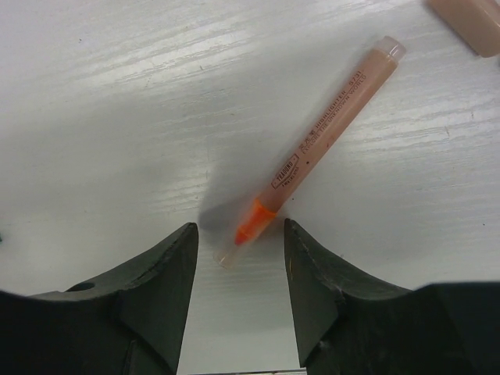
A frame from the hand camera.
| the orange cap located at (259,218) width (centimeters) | 1.0 |
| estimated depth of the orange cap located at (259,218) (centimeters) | 14.6 |
